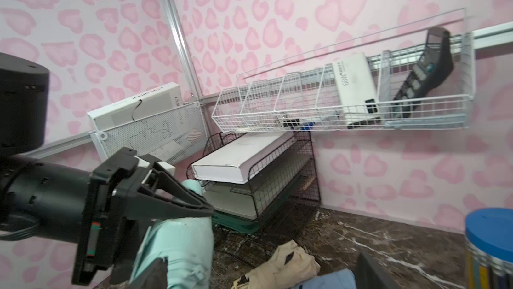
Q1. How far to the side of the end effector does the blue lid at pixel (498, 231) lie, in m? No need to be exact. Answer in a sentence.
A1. The side-to-side move that centers the gripper on the blue lid at pixel (498, 231) is 0.25 meters to the right.

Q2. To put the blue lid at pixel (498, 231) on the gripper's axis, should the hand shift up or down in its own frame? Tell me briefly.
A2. Shift down.

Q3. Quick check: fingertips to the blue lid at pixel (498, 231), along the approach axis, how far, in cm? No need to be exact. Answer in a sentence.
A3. Projected onto the approach axis, the distance from the fingertips to the blue lid at pixel (498, 231) comes to 10 centimeters.

